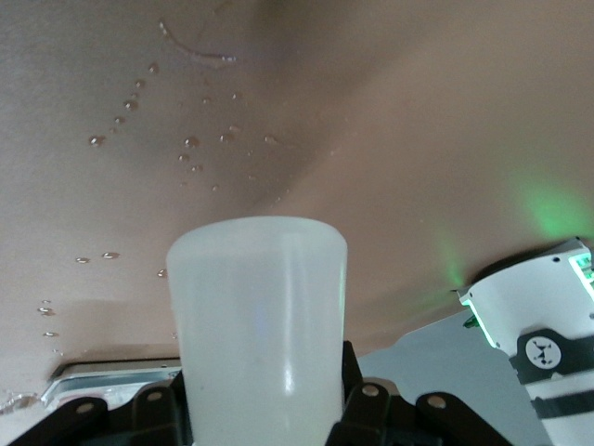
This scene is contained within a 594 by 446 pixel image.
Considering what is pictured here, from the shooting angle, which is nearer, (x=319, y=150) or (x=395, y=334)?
(x=319, y=150)

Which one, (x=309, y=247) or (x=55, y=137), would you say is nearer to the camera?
(x=309, y=247)

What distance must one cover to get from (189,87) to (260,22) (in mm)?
44

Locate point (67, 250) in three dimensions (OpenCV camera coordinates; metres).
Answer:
(-0.168, 0.019, 0.257)

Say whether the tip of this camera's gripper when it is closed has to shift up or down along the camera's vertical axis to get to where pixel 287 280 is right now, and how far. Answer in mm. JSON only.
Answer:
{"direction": "up", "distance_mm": 42}

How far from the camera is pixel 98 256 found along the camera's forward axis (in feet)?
0.898

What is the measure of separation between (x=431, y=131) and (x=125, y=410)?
0.214 meters

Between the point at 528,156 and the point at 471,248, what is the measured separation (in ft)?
0.572

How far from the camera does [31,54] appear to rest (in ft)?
0.452

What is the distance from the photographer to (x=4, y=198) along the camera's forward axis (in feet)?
0.657

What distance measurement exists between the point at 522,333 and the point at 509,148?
0.313 meters

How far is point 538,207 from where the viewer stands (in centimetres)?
36.3

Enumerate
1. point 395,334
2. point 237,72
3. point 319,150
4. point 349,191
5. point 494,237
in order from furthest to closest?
point 395,334, point 494,237, point 349,191, point 319,150, point 237,72

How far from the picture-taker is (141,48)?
144 millimetres

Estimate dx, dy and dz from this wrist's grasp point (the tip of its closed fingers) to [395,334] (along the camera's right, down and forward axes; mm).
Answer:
(232, 194, 659)

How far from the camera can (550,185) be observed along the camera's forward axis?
0.324 meters

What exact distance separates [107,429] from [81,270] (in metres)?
0.219

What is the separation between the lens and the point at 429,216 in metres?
0.331

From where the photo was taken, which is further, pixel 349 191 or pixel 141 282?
pixel 141 282

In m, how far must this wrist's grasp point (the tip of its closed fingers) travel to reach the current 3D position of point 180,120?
0.123

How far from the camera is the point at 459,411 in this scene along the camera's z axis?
101 millimetres

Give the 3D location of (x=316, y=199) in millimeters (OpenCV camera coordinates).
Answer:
(12, -19, 266)

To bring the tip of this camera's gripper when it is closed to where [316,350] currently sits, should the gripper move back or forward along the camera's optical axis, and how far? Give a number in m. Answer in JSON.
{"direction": "back", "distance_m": 0.047}

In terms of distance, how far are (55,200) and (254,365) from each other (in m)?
0.174

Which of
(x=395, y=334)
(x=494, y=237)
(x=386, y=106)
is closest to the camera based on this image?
(x=386, y=106)

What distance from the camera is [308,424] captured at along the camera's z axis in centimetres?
11.1

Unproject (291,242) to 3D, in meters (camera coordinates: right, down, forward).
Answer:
(-0.002, 0.006, 0.117)
